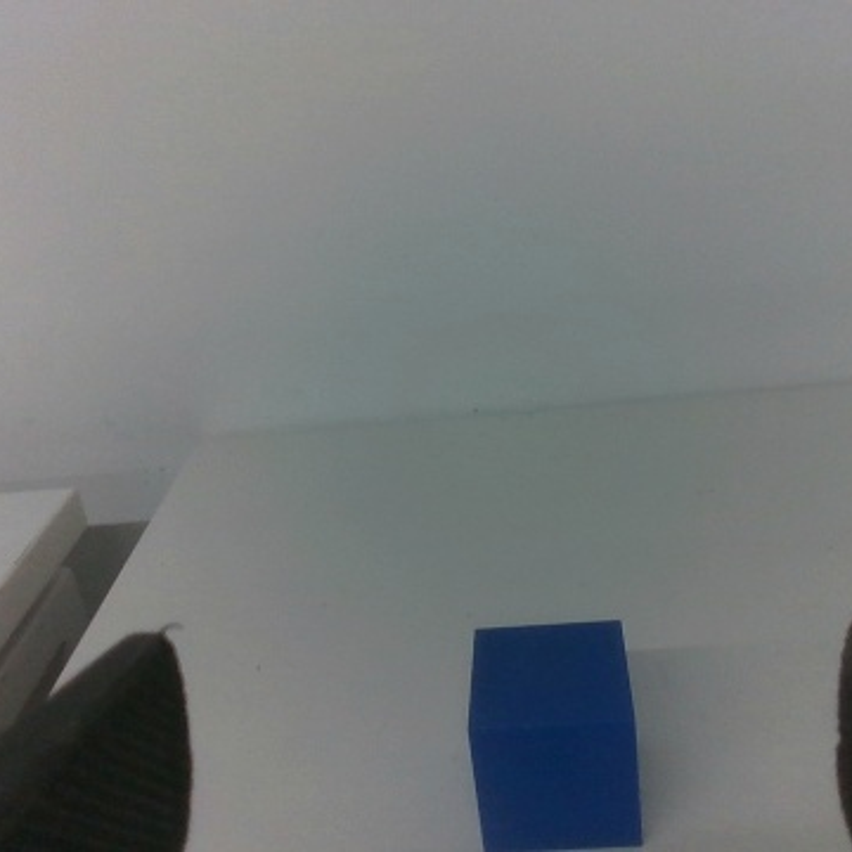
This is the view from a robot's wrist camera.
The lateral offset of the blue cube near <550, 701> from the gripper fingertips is 0.018m to the right.
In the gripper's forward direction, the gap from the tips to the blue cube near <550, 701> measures 0.166m.
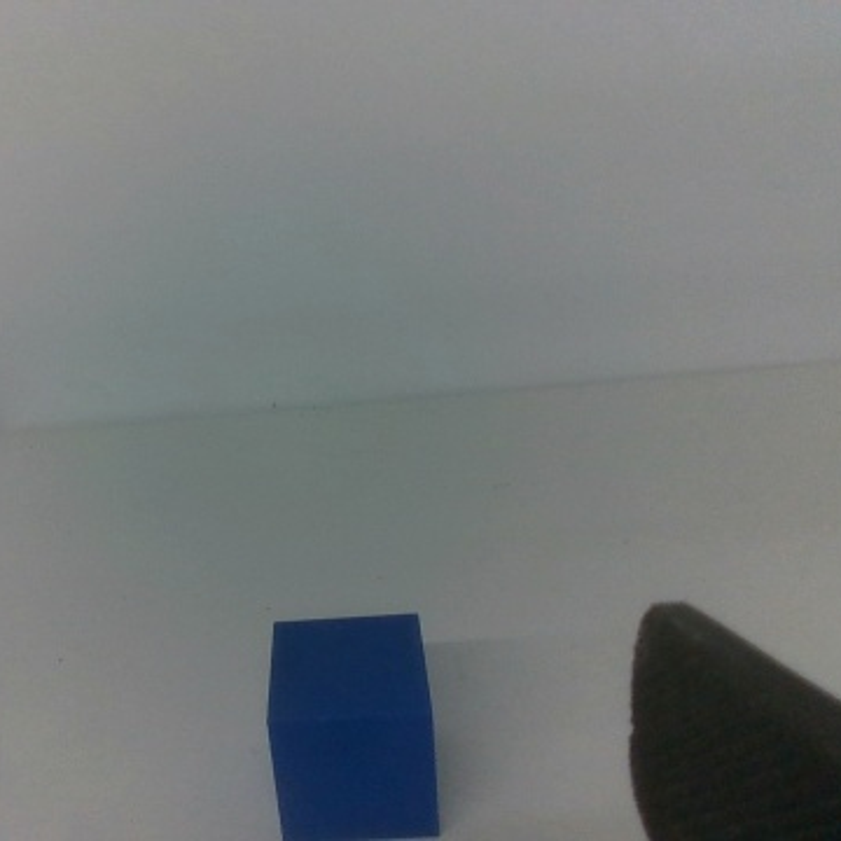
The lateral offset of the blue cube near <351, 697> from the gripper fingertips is 0.019m to the right.
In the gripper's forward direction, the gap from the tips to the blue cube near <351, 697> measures 0.164m.
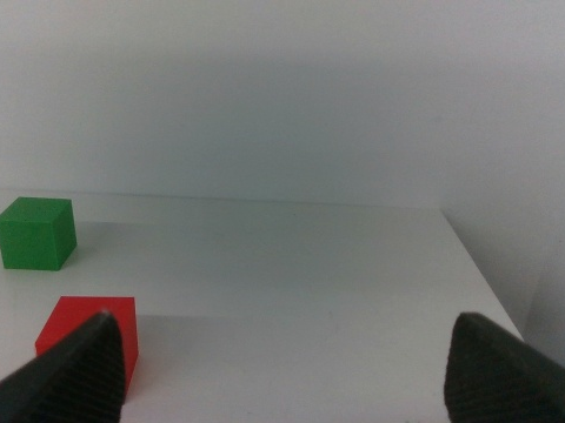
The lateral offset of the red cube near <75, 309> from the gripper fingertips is 0.126m to the left.
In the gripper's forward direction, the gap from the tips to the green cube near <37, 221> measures 0.334m.
